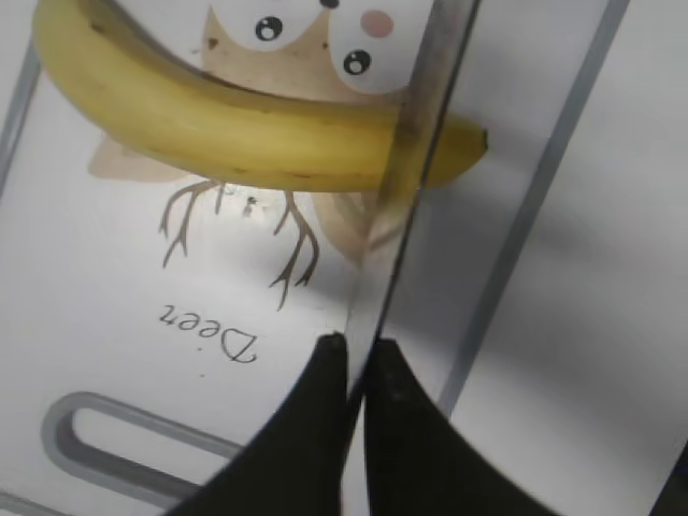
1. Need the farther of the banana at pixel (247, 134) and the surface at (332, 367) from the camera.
The banana at pixel (247, 134) is deeper.
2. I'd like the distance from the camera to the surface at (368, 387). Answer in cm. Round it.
Roughly 10 centimeters.
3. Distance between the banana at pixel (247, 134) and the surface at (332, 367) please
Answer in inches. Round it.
It's about 4 inches.
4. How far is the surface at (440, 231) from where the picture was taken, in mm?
Looks like 238 millimeters.
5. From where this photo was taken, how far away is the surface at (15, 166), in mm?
Estimated at 237 millimeters.
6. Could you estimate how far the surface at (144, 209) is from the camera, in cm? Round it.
It's 24 centimeters away.
